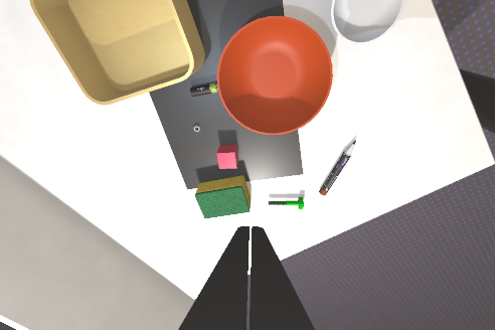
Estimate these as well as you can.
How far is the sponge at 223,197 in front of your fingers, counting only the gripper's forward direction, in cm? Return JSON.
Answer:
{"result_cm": 28.5}
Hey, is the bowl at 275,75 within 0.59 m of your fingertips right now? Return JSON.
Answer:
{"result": true}
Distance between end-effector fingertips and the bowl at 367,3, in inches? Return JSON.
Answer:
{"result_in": 13.8}
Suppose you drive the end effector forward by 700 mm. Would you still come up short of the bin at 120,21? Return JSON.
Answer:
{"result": false}
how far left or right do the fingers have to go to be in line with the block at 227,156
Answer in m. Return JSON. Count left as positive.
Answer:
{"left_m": 0.043}
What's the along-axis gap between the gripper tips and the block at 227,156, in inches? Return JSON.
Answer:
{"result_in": 11.4}
